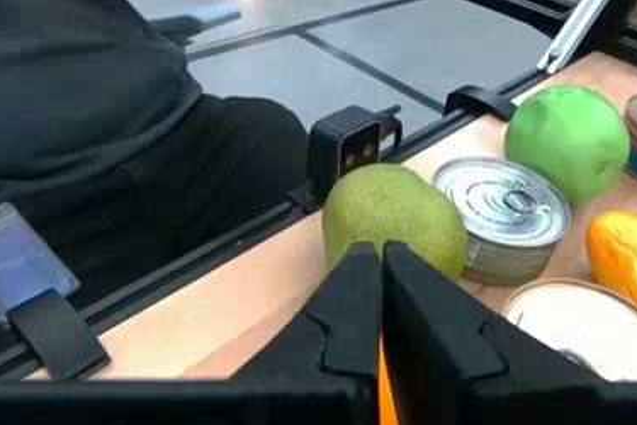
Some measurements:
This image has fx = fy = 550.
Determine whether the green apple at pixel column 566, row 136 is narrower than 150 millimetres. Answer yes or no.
Yes

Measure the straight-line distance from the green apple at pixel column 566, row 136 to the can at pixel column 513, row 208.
67 millimetres

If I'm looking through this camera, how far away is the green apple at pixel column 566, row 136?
362 millimetres

